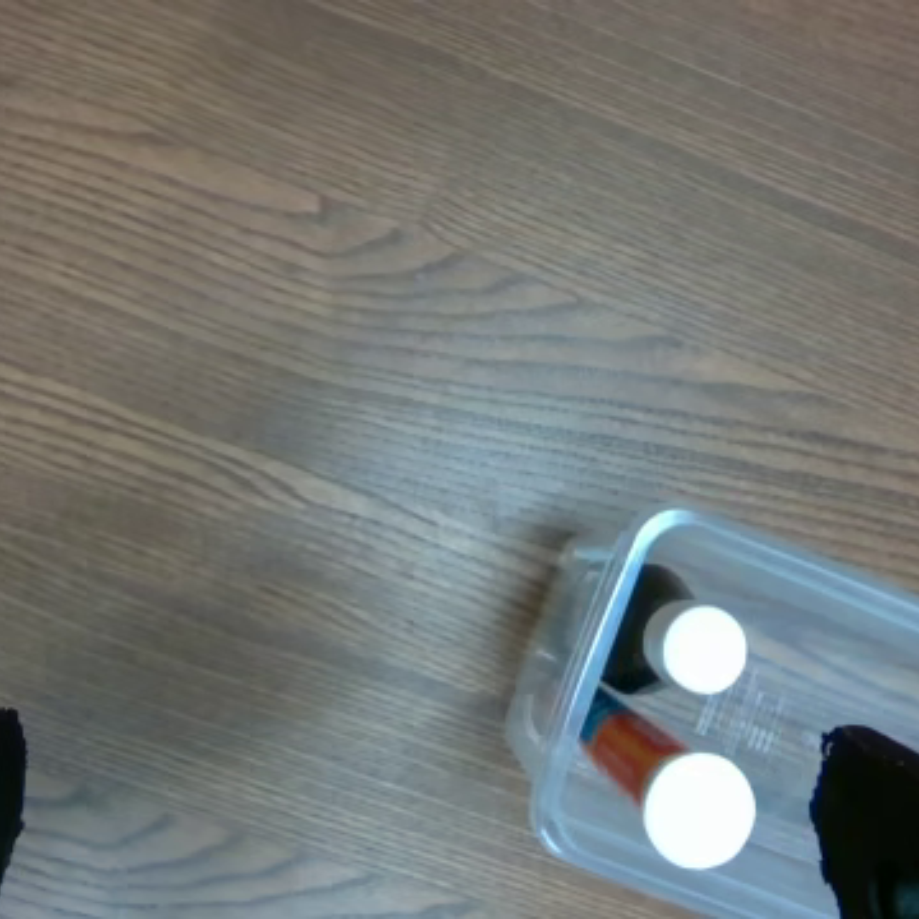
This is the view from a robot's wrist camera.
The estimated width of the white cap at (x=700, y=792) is 33mm.
